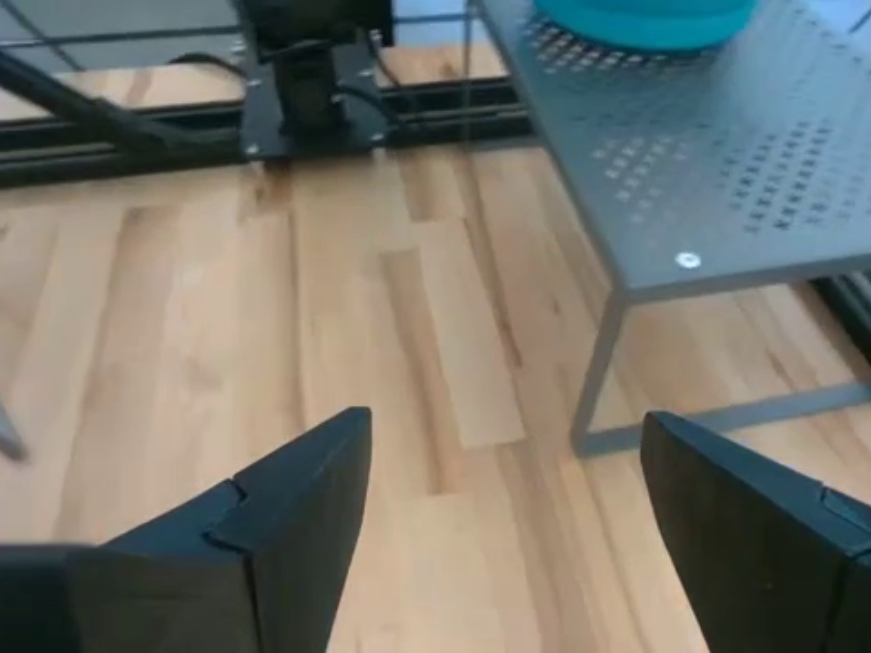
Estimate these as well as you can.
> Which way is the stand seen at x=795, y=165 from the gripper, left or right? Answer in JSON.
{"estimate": "right"}
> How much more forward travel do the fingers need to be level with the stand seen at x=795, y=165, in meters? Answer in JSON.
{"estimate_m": 0.203}
